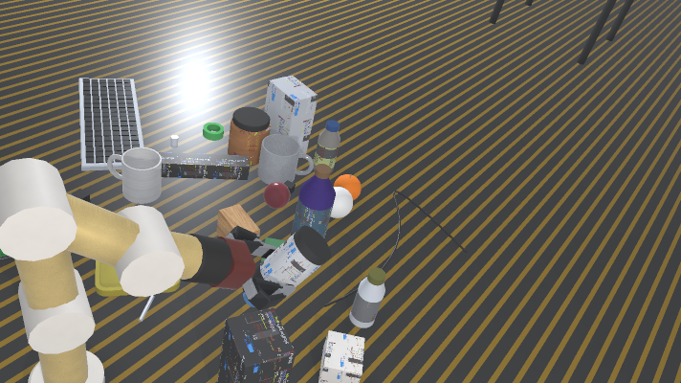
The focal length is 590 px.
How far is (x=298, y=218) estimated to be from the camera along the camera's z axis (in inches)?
45.38

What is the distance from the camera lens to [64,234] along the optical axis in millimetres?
630

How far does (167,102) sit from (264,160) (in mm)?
365

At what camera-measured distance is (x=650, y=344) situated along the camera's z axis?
1187mm

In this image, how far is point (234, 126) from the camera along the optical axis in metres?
1.310

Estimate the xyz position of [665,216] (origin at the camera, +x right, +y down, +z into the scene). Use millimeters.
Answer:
(845, 66, 1559)

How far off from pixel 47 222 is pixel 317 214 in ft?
1.904

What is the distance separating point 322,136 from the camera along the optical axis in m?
1.346

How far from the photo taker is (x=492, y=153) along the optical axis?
1626mm

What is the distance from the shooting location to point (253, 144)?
132.0 centimetres

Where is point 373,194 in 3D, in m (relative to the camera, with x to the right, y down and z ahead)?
(0.076, 0.008, 1.376)

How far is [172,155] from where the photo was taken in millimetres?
1274

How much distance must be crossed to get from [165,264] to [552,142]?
1348 millimetres

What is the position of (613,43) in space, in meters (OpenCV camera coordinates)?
(1.137, -0.615, 2.507)

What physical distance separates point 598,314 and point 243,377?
0.810m

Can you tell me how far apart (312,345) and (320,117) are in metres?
0.736

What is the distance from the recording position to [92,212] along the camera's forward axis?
66.2 cm

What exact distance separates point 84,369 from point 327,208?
50.2cm
